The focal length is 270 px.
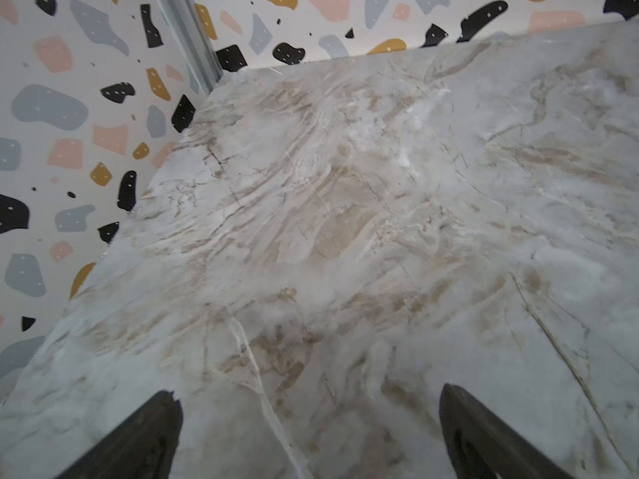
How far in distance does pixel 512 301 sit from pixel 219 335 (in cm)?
17.8

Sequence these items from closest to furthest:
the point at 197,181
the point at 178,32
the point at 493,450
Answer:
the point at 493,450, the point at 197,181, the point at 178,32

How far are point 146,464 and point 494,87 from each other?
353 millimetres

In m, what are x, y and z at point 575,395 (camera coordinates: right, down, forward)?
(0.120, 0.068, 0.129)

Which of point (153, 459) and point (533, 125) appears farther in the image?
point (533, 125)

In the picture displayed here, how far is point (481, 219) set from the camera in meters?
0.189

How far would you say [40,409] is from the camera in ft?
0.551

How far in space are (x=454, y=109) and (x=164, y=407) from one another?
299 mm

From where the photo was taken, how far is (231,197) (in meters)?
0.250

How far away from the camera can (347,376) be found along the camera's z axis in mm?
149

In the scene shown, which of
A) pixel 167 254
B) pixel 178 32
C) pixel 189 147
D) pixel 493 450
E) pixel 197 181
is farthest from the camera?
pixel 178 32

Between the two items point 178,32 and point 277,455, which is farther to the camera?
point 178,32

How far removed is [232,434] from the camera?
0.467ft

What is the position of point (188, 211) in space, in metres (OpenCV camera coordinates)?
(-0.124, -0.025, 0.253)

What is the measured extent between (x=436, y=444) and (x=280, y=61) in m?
0.442

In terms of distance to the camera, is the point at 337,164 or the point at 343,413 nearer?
the point at 343,413

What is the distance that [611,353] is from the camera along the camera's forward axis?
0.446 feet

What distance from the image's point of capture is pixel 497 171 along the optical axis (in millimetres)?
210

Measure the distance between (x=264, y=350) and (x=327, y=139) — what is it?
0.194m

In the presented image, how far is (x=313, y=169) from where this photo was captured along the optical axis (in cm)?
24.8

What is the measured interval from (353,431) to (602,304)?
5.75 inches

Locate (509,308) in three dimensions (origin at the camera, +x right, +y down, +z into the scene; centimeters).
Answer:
(10.6, 3.6, 15.5)

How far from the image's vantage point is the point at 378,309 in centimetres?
16.7
